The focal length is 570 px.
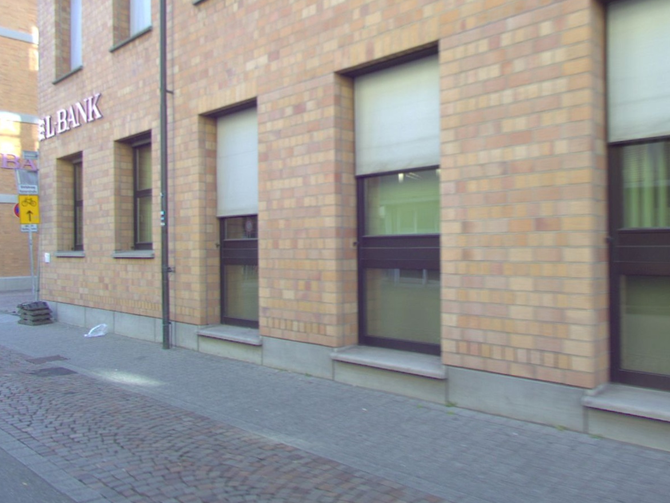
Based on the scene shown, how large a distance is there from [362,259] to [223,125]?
11.3 ft

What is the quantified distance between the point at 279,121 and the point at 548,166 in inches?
147

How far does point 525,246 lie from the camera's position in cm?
489

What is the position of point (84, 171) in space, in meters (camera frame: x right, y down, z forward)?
(-5.06, -1.57, 11.89)

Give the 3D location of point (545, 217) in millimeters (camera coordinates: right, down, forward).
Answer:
(1792, -285, 4746)

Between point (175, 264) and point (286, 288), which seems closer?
point (286, 288)

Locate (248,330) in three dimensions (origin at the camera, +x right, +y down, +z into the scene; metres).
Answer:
(-1.25, 1.12, 8.43)

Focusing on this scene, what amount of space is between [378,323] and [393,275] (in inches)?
26.9

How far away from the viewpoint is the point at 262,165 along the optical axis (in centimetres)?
760

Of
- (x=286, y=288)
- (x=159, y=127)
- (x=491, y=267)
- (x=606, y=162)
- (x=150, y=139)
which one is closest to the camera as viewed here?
(x=606, y=162)

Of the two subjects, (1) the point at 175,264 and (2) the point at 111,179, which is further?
(2) the point at 111,179

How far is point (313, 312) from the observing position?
22.5ft

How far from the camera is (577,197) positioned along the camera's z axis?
15.0 feet

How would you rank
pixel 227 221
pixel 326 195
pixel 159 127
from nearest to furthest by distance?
pixel 326 195, pixel 227 221, pixel 159 127

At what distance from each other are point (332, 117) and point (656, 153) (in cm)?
350

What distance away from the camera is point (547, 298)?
4.72 metres

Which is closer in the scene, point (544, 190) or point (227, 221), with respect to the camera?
point (544, 190)

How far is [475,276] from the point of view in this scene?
5246mm

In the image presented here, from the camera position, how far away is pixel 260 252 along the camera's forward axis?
25.0ft

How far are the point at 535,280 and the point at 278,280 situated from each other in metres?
3.55

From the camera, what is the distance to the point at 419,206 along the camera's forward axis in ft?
21.0

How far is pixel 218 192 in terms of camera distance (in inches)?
350

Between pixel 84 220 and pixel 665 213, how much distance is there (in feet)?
35.4
